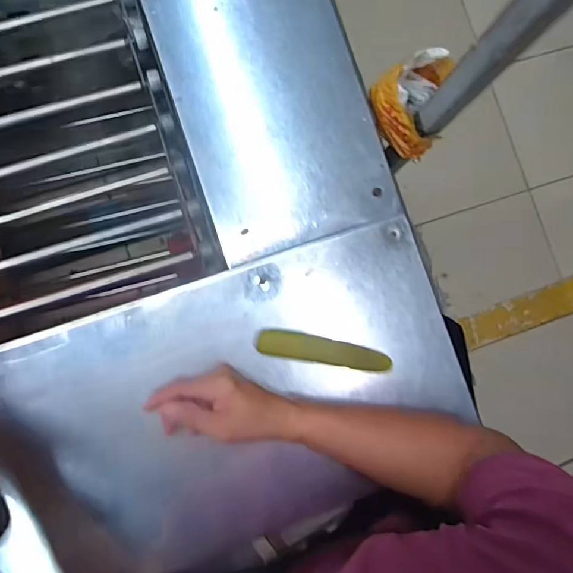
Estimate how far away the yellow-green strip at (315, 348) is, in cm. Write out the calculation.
Edge pixels: (255, 339), (392, 361)
Actual span ≈ 16.3 cm
Span in pixels = √((392 − 255)² + (361 − 339)²) = 139 px
Focal length ≈ 460 px
Depth = focal length × actual span ÷ span in pixels = 460 × 16.3 ÷ 139 = 53.9 cm
